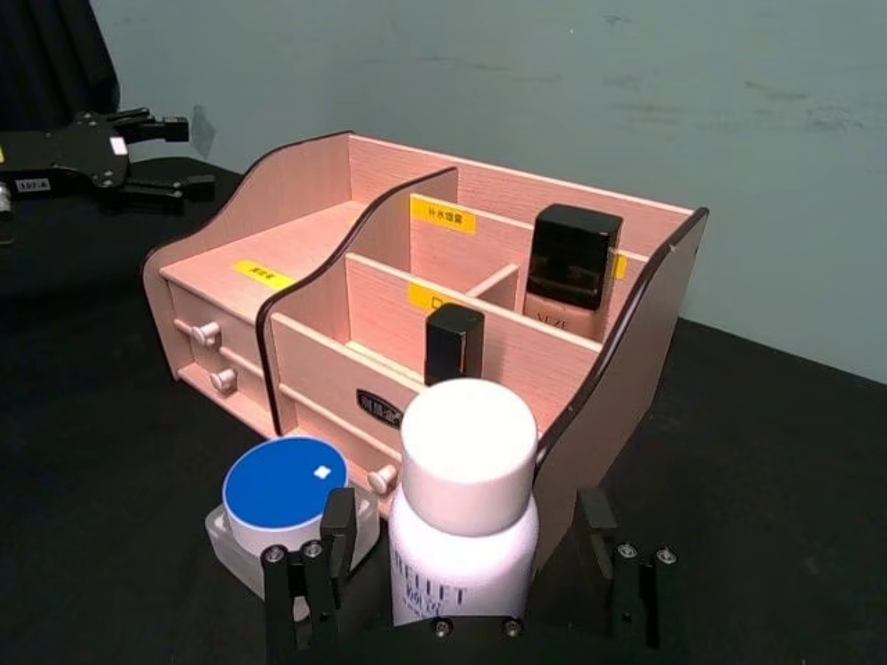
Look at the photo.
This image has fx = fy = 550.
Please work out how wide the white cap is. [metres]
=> 0.032 m.
